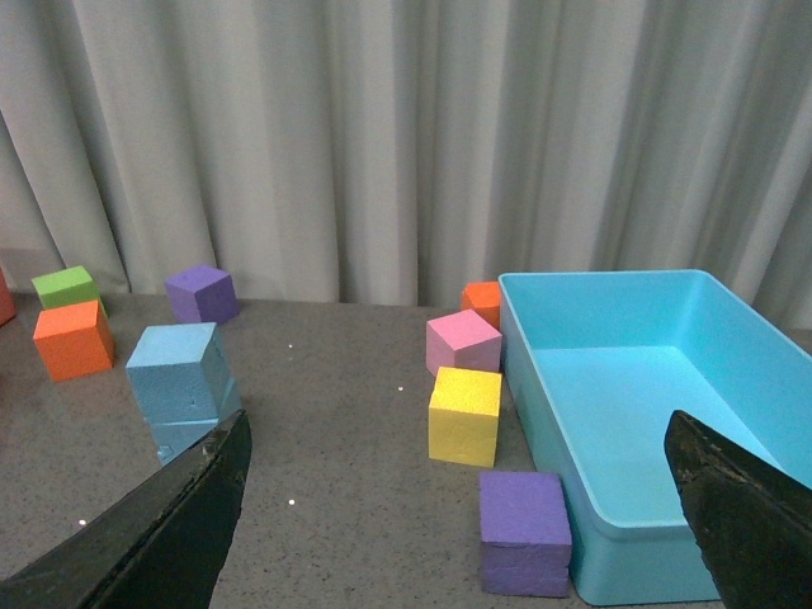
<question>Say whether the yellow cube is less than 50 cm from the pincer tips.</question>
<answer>Yes.</answer>
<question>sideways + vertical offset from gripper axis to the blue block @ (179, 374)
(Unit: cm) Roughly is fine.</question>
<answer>The gripper should go 19 cm left and 17 cm down.</answer>
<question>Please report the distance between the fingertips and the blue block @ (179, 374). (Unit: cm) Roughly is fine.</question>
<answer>35 cm, roughly.</answer>
